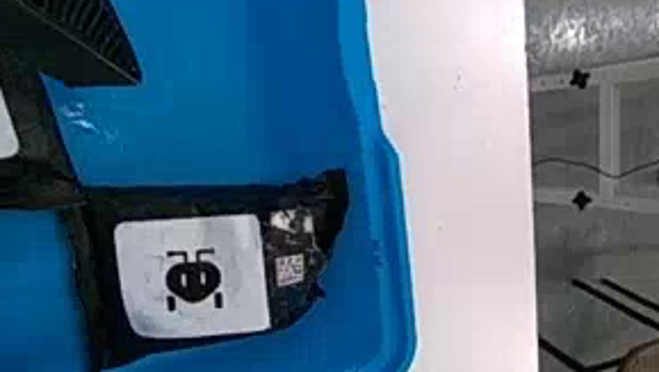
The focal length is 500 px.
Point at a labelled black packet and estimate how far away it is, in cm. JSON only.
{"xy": [201, 259], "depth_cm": 22.4}
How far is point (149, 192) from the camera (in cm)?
23.0
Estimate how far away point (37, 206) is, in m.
0.20
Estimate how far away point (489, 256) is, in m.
0.39
